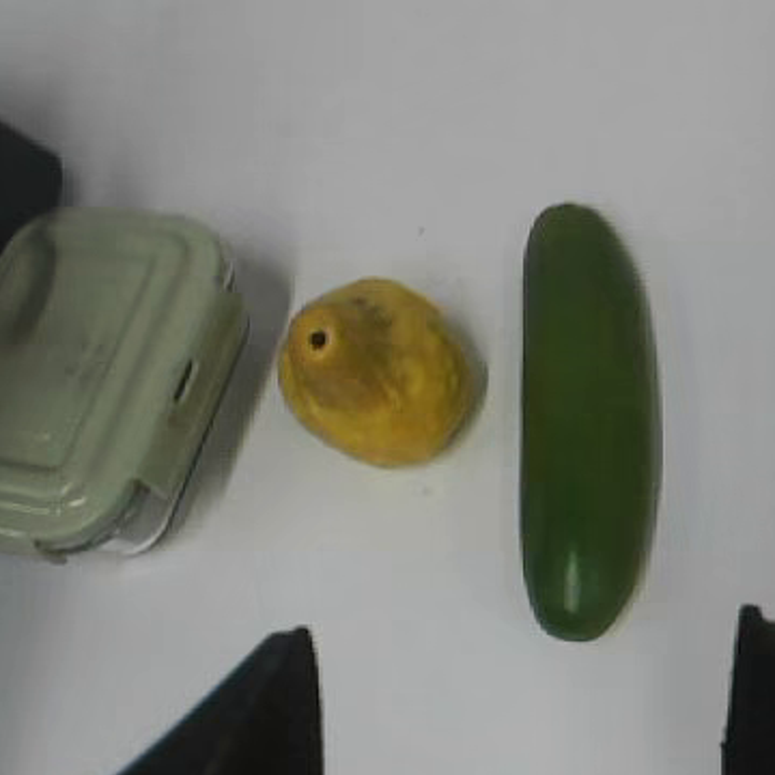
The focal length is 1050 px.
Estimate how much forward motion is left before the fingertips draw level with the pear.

Looks like 10 inches.

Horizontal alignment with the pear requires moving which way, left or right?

Hmm, left.

